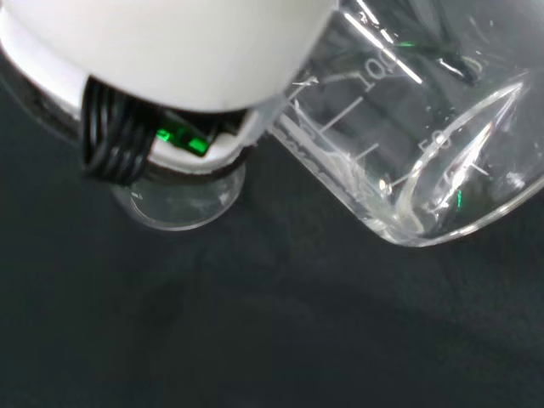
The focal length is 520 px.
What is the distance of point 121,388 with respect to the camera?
0.692 ft

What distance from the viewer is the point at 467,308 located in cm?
22.4

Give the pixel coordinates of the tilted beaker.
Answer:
(416,135)

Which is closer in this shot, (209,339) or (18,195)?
(209,339)

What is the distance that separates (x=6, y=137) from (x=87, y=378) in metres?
0.139

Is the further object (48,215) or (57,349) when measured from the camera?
(48,215)

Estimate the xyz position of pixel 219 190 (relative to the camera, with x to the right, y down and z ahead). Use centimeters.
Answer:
(-2.7, -0.7, 25.5)

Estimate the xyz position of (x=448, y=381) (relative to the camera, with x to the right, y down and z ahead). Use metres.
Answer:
(0.070, 0.071, 0.210)

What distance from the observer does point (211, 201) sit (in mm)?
253

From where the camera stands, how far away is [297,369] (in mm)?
213

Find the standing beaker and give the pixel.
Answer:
(180, 200)

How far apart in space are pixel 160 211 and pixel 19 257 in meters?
0.066

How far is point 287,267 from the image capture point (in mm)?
235

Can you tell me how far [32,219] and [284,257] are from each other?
122 mm

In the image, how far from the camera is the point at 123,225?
24.8cm

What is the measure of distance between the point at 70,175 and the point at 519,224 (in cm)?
21.8

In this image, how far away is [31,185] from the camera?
0.853 ft

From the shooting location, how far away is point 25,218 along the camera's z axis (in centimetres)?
25.1
